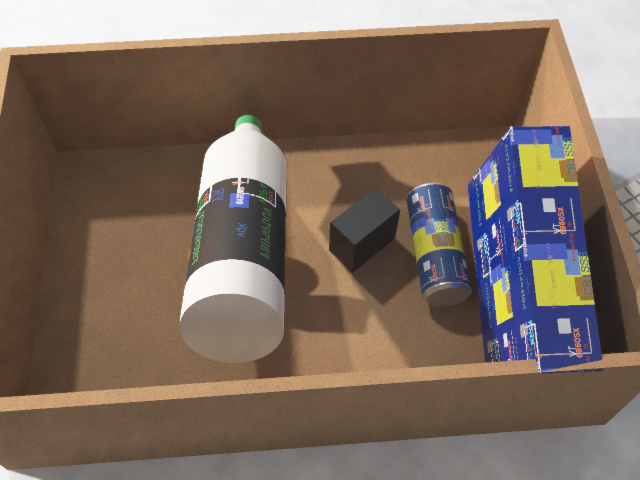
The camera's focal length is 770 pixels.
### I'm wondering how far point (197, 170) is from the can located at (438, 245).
Around 0.31 m.

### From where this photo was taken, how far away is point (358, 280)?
Around 0.86 m.

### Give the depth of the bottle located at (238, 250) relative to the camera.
Around 0.66 m.

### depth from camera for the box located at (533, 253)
Around 0.66 m.

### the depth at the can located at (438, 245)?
Around 0.82 m.

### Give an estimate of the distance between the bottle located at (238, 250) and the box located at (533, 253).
Around 0.25 m.

